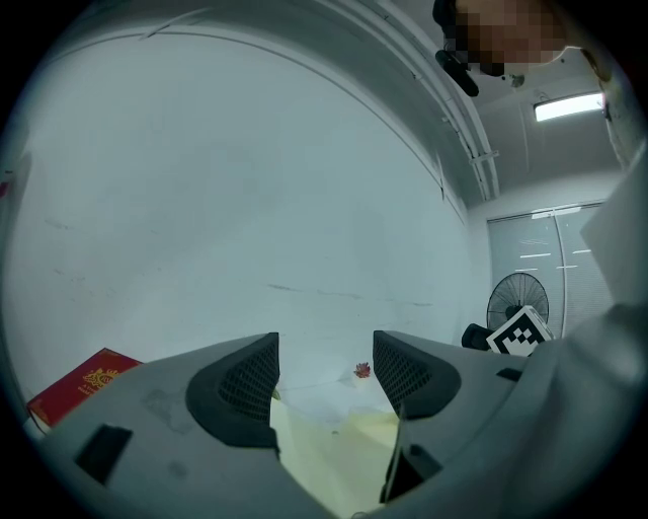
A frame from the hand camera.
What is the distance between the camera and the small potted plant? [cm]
roughly 43.2 cm
